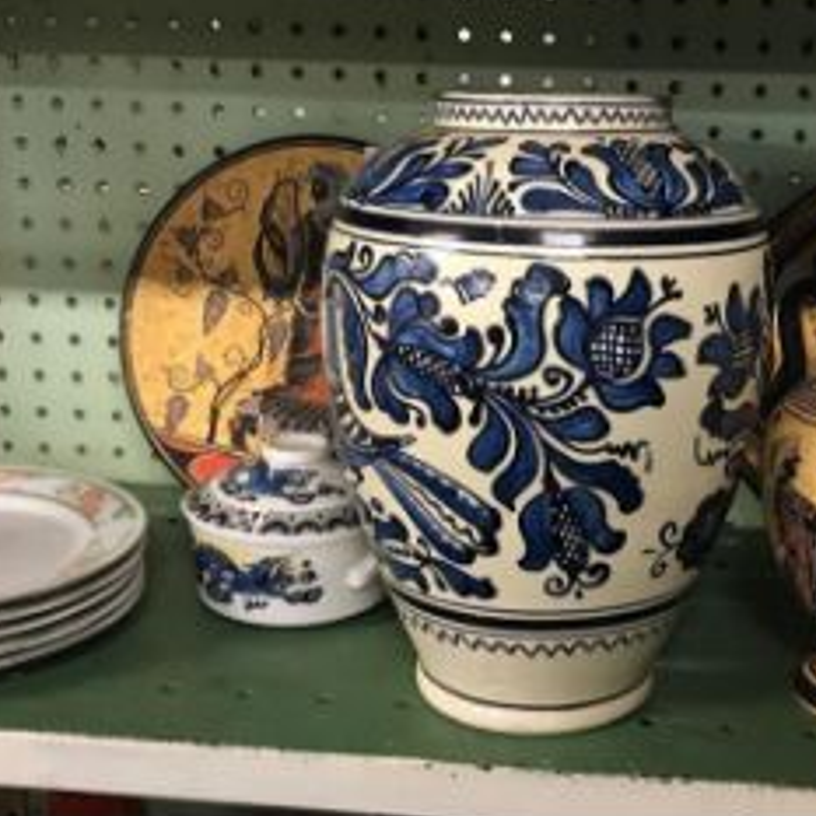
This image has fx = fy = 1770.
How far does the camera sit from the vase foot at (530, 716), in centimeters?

90.8

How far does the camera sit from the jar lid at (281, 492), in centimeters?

101.0

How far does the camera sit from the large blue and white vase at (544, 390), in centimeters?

82.1

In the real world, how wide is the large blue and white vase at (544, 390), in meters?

0.200

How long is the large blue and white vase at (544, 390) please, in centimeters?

30.0

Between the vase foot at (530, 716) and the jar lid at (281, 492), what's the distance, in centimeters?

20.8

